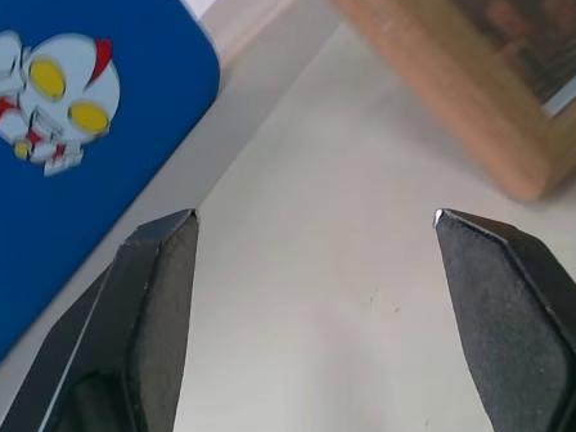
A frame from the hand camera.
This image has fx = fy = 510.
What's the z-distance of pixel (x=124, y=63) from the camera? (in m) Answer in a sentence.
From where the picture was taken, pixel (x=124, y=63) is about 0.273 m away.

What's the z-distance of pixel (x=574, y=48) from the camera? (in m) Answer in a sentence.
From where the picture was taken, pixel (x=574, y=48) is about 0.128 m away.

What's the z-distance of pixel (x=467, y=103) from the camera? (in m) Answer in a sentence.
From where the picture was taken, pixel (x=467, y=103) is about 0.120 m away.

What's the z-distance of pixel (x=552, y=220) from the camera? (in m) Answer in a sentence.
From where the picture was taken, pixel (x=552, y=220) is about 0.124 m away.

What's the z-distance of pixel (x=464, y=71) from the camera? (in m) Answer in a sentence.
From where the picture was taken, pixel (x=464, y=71) is about 0.117 m away.

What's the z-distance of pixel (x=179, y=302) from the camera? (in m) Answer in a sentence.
From where the picture was taken, pixel (x=179, y=302) is about 0.084 m away.

